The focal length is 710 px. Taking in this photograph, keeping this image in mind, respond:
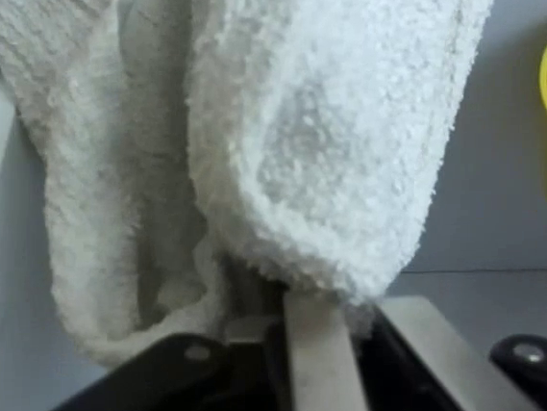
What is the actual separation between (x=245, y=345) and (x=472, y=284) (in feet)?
1.17

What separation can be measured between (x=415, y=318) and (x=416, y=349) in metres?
0.01

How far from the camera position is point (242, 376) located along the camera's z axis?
12.0 cm

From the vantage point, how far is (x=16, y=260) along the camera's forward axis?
191mm

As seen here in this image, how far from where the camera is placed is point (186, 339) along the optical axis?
4.67 inches

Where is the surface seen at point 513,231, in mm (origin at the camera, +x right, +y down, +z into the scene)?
(134, 15, 419)

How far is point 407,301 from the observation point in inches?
5.22

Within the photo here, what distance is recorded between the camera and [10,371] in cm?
18.5

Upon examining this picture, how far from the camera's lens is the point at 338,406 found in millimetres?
99

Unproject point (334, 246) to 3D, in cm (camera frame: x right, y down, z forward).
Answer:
(1.0, 0.7, 12.3)

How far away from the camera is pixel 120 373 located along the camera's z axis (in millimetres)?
109

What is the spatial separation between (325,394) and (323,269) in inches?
1.05

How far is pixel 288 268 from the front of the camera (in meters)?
0.12

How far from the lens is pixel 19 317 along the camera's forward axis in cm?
19.1

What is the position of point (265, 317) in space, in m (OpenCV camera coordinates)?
(-0.002, 0.021, 0.134)
